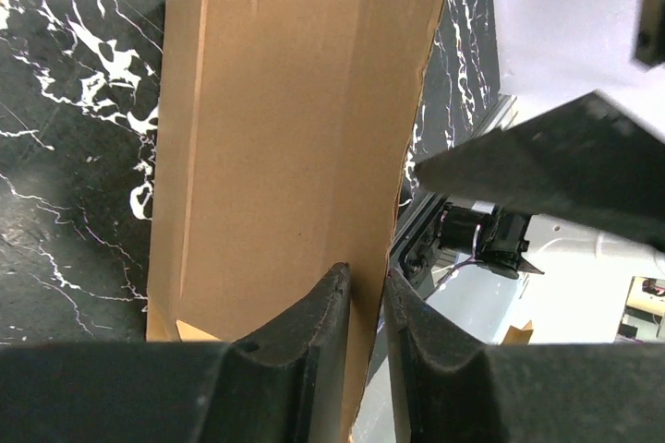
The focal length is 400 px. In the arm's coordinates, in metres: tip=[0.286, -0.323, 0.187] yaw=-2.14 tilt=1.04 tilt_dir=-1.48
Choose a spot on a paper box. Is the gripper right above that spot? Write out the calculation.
Paper box: pixel (293, 73)
Spot straight below the gripper: (164, 207)
Gap right in the image ≈ 0.006 m
Gap up in the image ≈ 0.072 m
Image right, in the arm's axes = (cos(yaw), sin(yaw)) = (cos(-2.14), sin(-2.14)) = (-0.539, -0.842)
Image up, in the arm's axes = (-sin(yaw), cos(yaw)) = (0.842, -0.539)
Move = gap right × image right + gap up × image up = 0.006 × (-0.539, -0.842) + 0.072 × (0.842, -0.539) = (0.057, -0.044) m
Target = tip + move = (0.286, -0.323) + (0.057, -0.044) = (0.343, -0.367) m
Distance to move = √(0.057² + (-0.044)²) = 0.072 m
Lined up (within 0.02 m)? 0.072 ≥ 0.02, so no
